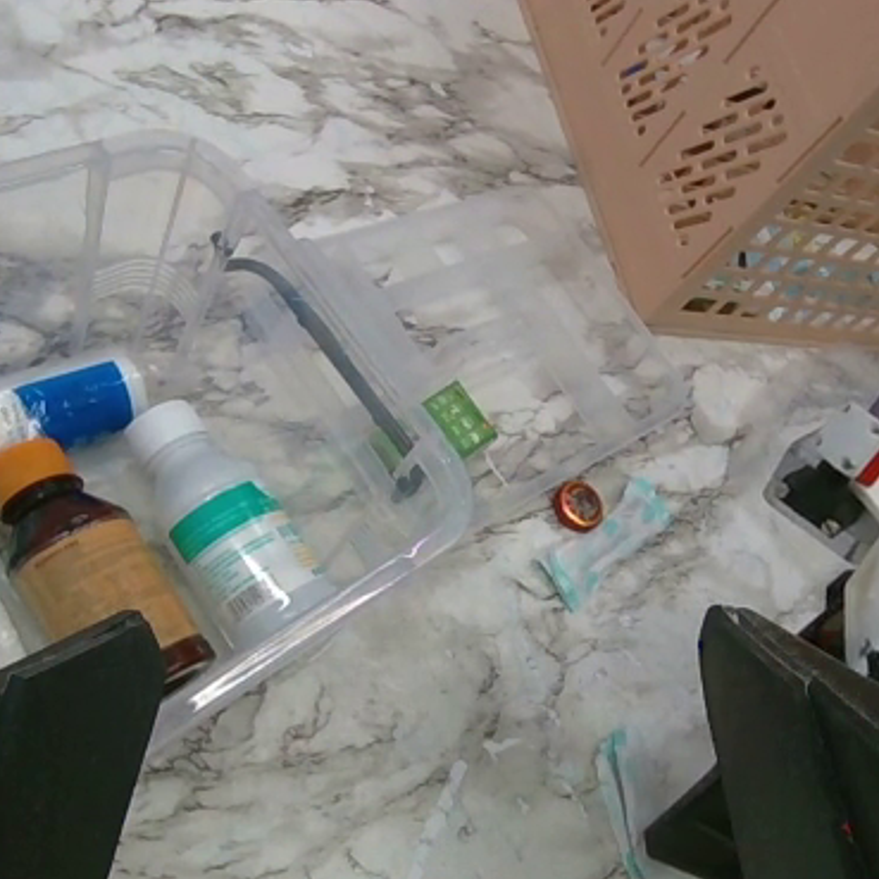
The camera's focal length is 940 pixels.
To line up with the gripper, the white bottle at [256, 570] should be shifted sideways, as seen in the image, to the right.
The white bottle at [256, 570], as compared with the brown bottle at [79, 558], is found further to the right in the image.
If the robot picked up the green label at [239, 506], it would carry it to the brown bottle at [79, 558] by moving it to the left in the frame.
